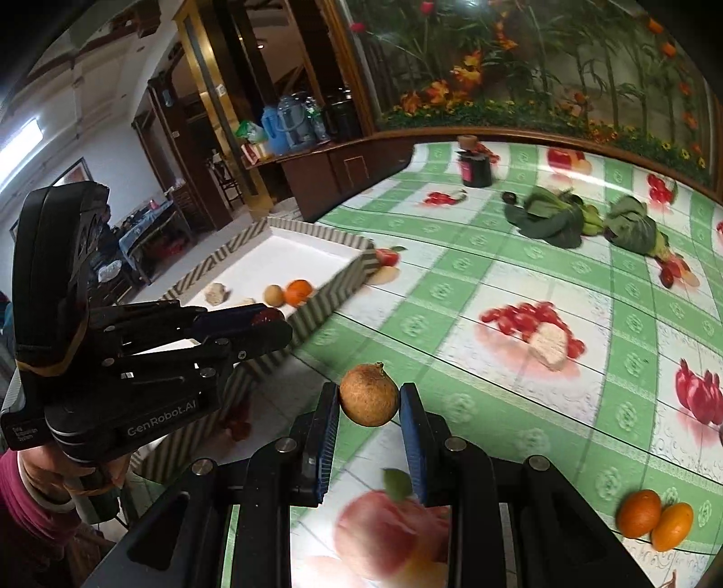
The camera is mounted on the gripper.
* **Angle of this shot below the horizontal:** 38 degrees
